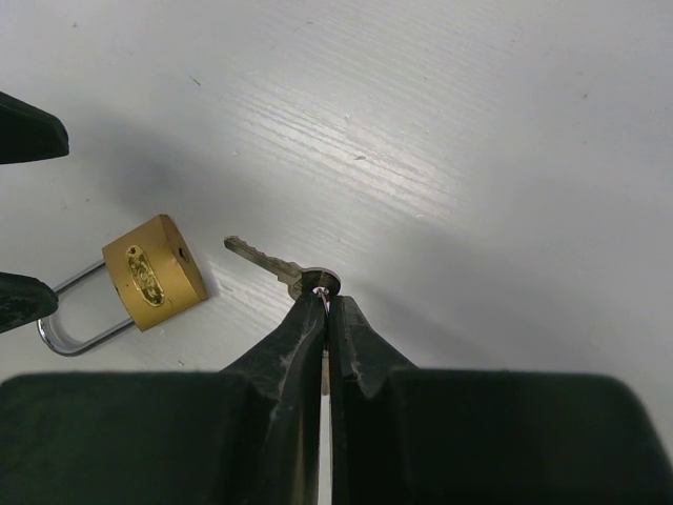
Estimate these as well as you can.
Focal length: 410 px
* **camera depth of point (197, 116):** 0.243 m
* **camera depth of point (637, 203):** 0.205 m
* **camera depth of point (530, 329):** 0.218 m
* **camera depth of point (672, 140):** 0.201 m
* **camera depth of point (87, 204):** 0.259 m
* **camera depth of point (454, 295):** 0.223 m
